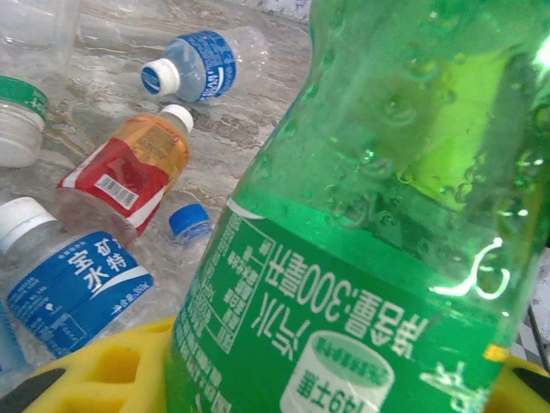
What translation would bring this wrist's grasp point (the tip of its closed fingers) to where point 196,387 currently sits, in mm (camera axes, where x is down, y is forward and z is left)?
(-4, -35, 16)

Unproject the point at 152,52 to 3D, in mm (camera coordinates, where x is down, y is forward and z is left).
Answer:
(-170, 367, 139)

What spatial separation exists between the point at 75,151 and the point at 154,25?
0.676 feet

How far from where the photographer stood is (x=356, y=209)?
5.3 centimetres

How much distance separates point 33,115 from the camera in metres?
0.224

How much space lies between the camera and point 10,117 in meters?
0.212

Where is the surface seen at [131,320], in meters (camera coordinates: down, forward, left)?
(0.062, 0.183, 0.081)

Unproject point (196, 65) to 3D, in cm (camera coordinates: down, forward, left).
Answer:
(-13.3, 31.6, 7.8)

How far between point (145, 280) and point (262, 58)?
0.297 m

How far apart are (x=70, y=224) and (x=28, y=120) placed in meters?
0.082

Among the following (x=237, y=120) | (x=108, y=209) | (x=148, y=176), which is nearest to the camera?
(x=108, y=209)

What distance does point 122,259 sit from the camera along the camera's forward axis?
0.637 feet

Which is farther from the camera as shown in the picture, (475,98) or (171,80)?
(171,80)

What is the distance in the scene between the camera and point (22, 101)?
22.0cm

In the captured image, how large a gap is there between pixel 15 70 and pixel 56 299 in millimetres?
162

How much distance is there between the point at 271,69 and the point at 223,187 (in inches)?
9.35

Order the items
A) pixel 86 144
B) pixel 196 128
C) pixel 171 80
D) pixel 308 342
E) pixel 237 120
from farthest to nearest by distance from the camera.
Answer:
pixel 237 120 → pixel 196 128 → pixel 171 80 → pixel 86 144 → pixel 308 342

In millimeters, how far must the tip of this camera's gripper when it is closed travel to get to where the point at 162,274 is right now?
194

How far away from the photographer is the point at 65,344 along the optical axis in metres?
0.170

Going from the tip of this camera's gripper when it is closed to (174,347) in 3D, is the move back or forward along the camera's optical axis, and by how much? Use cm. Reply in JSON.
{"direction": "back", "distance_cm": 2.7}

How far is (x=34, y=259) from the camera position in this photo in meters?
0.173

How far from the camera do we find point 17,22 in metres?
0.229

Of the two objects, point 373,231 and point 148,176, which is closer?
point 373,231

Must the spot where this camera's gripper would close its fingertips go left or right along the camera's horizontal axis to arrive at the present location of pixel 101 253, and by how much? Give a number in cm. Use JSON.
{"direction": "left", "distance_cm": 10.0}

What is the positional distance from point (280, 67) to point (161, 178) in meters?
0.338

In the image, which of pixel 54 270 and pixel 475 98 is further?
pixel 54 270

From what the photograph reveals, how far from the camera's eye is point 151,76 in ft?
0.986
